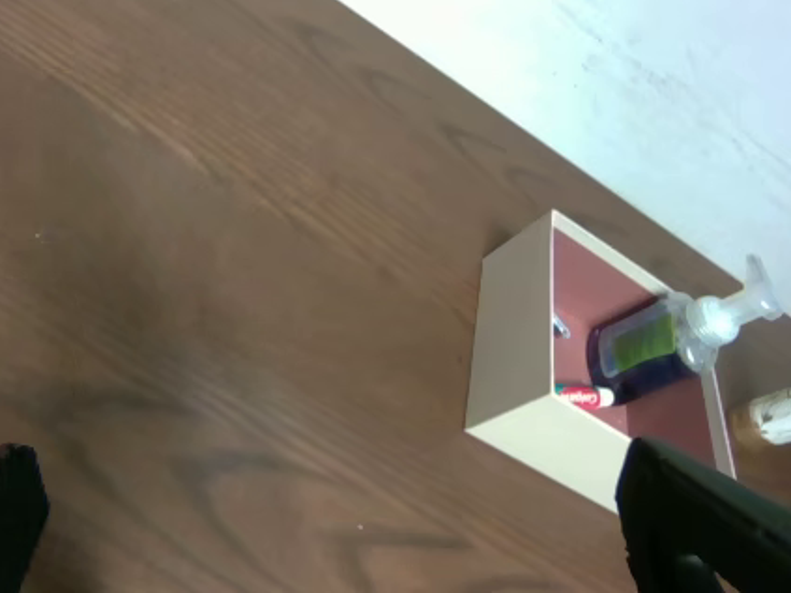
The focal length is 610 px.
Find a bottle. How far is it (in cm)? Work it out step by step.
Location: (651, 348)
Edges: (591, 376), (772, 292)
Size in pixels = √((772 - 591)² + (376 - 292)²) = 200 px
Actual size ≈ 16.3 cm
Distance = focal length × actual size / size in pixels = 610 × 16.3 / 200 = 49.7 cm
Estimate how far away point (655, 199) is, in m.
0.786
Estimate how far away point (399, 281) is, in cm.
52.5
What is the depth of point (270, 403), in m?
0.407
